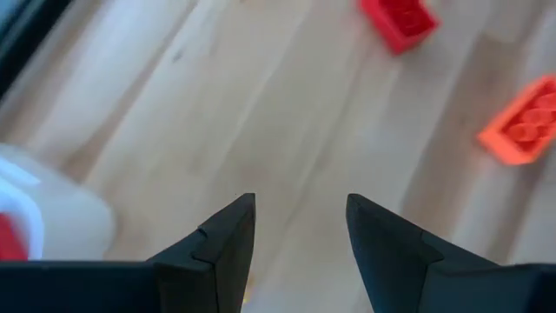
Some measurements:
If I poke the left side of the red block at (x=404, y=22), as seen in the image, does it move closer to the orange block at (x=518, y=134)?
Yes
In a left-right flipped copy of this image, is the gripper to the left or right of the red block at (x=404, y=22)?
Right
